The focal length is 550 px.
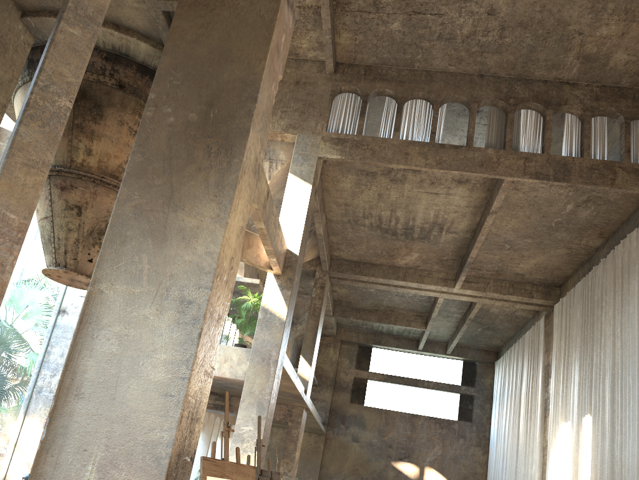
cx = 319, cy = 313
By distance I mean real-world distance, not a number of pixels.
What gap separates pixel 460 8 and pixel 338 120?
3605 millimetres

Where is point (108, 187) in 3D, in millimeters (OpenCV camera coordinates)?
(-2888, -1740, 7521)

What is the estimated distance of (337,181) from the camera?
1500 centimetres

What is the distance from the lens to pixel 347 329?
28.7 metres

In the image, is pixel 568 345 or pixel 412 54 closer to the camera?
pixel 412 54

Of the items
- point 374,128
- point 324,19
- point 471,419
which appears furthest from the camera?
point 471,419

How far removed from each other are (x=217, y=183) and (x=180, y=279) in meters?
0.97

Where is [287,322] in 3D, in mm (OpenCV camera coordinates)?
(-703, 186, 11994)

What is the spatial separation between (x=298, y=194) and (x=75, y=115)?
6.11 metres

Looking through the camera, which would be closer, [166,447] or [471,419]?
[166,447]

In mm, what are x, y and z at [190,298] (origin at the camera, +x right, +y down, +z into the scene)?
(-1103, -135, 4694)

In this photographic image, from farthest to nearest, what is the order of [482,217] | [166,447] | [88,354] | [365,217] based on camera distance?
[365,217]
[482,217]
[88,354]
[166,447]

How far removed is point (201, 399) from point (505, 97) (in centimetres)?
1160

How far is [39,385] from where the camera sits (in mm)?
11743

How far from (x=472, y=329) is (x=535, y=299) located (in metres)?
6.26

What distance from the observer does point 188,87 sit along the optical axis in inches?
212

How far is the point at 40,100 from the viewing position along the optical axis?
180 inches

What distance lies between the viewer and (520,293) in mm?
19189

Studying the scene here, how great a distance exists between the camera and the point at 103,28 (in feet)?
22.2

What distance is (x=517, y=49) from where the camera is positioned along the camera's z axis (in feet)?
41.0

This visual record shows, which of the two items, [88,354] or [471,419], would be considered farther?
[471,419]

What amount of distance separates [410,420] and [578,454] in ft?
42.2

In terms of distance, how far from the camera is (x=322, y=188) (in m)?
15.5
